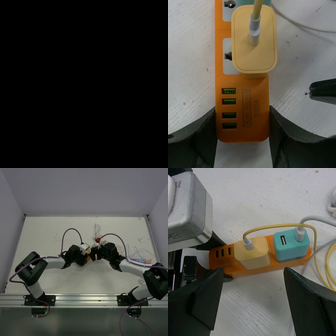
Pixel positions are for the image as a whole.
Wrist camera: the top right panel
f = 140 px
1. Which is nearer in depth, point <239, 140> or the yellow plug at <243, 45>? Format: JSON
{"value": "yellow plug at <243, 45>"}
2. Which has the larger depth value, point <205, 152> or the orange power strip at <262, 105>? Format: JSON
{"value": "orange power strip at <262, 105>"}
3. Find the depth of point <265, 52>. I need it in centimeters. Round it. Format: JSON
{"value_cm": 9}
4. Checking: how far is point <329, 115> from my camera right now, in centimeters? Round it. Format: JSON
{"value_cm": 17}
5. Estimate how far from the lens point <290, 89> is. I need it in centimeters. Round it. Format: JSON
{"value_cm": 17}
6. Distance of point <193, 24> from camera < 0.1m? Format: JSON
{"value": false}
